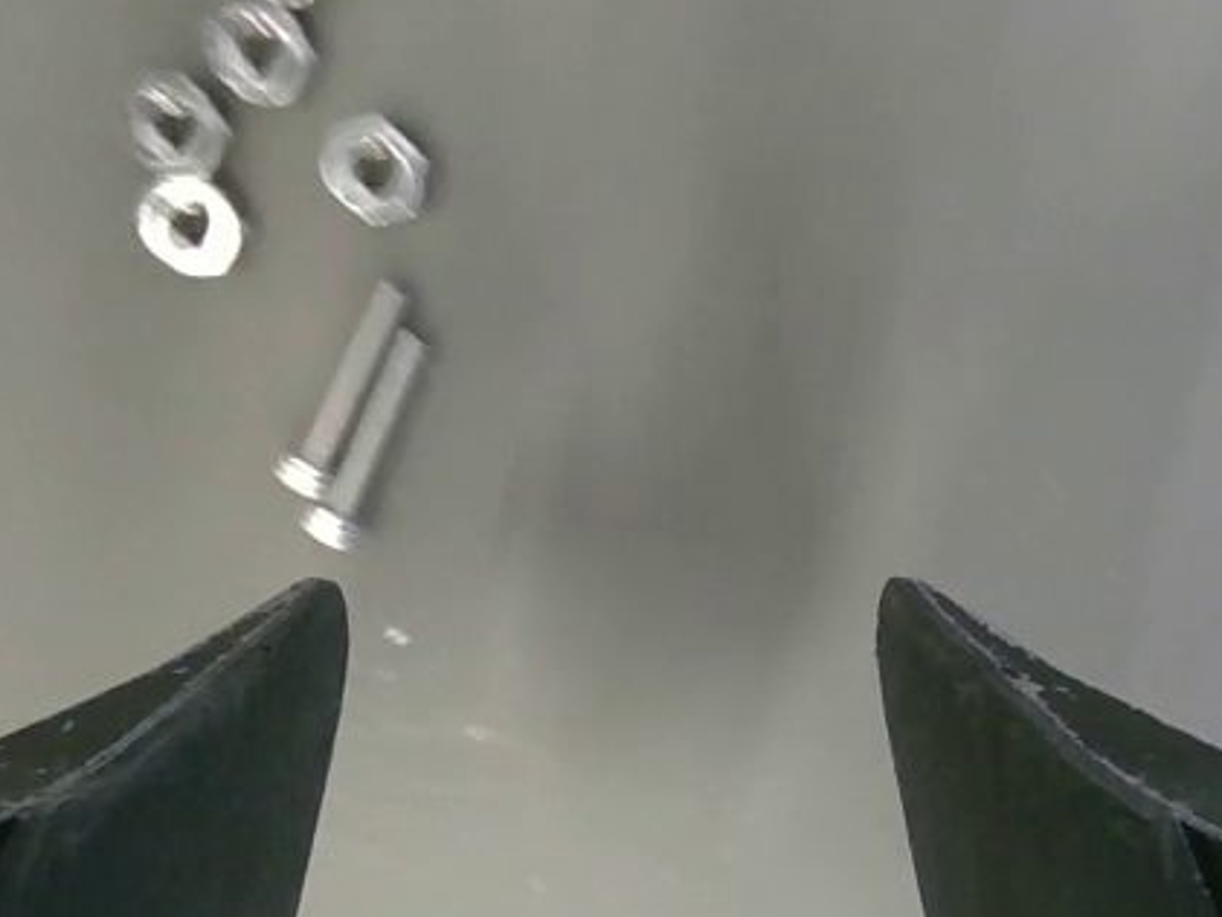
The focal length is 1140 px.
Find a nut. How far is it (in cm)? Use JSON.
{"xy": [378, 169], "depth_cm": 17.0}
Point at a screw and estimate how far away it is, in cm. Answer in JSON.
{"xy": [332, 523], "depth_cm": 18.3}
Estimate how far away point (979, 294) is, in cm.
17.0
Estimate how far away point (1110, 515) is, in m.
0.18
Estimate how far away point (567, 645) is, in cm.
18.5
